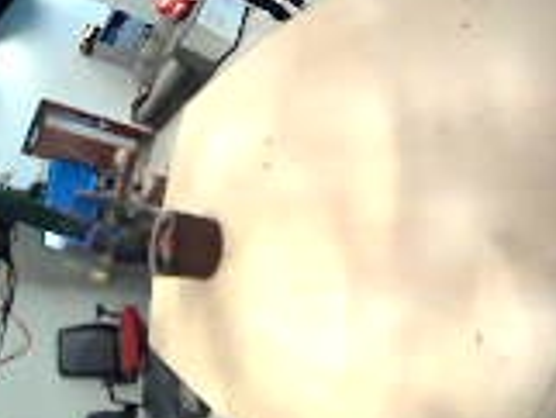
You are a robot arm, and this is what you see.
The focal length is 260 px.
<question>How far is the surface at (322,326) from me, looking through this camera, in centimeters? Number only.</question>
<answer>26.5</answer>
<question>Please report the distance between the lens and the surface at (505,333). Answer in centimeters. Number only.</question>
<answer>13.9</answer>
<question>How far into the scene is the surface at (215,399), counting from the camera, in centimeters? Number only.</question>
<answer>38.2</answer>
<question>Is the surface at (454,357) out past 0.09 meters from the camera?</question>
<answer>Yes.</answer>
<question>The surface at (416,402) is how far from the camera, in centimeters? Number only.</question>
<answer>17.2</answer>
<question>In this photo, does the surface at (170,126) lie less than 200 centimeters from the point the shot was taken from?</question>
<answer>No.</answer>
